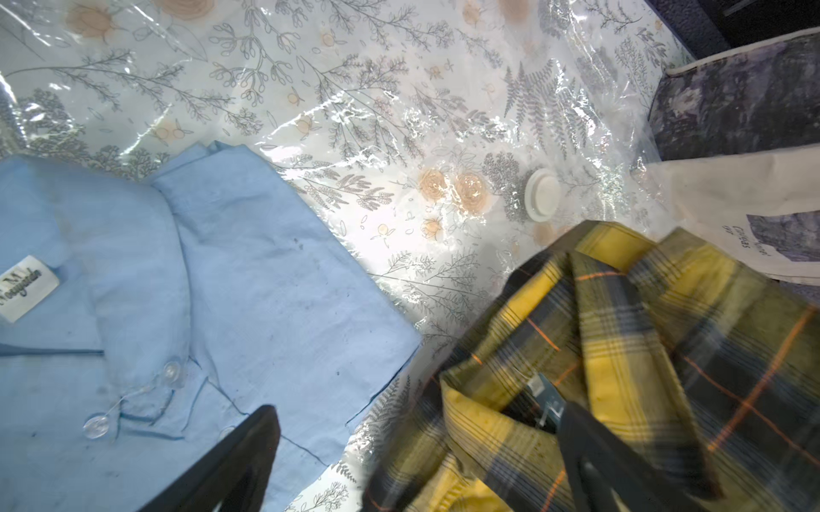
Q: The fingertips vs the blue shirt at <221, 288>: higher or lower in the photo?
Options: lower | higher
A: lower
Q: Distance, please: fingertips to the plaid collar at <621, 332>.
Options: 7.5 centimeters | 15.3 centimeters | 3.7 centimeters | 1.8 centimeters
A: 15.3 centimeters
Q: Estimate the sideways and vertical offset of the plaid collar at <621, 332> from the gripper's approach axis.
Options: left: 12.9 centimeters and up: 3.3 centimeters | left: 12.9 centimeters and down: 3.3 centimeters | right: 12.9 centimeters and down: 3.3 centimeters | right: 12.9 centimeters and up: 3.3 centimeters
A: right: 12.9 centimeters and down: 3.3 centimeters
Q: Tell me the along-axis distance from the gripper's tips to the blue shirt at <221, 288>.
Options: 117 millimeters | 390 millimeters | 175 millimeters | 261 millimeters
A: 117 millimeters
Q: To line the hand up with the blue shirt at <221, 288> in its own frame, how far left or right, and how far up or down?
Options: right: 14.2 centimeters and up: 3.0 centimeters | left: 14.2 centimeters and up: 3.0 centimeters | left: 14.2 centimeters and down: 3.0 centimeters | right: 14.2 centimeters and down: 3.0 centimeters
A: left: 14.2 centimeters and down: 3.0 centimeters
